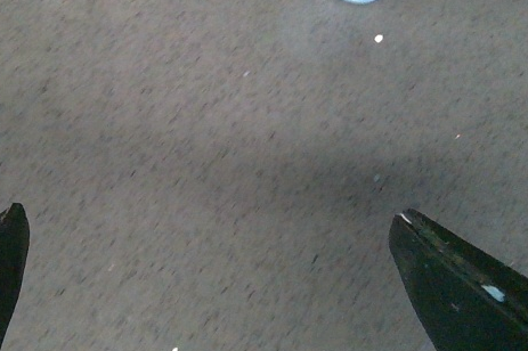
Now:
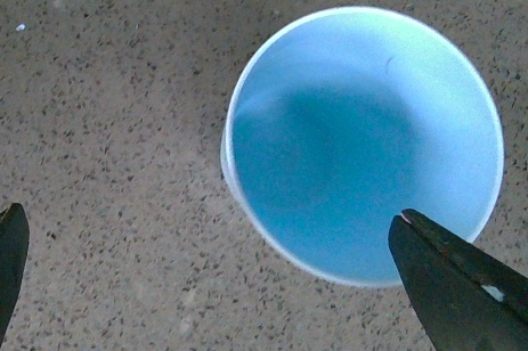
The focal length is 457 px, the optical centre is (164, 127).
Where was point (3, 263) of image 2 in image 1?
on the gripper
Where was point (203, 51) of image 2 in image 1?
out of view
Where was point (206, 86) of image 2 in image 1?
out of view
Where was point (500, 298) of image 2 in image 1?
on the gripper
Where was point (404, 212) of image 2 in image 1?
on the gripper
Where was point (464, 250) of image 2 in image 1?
on the gripper
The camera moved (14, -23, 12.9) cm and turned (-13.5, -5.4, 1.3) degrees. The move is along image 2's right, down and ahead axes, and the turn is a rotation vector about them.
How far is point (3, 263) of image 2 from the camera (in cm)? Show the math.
Same point in image 1: it moves with the camera, so can't triangulate
Depth ≈ 8.8 cm
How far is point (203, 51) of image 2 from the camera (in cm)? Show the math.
Same point in image 1: out of view, so can't triangulate
Depth ≈ 21.2 cm
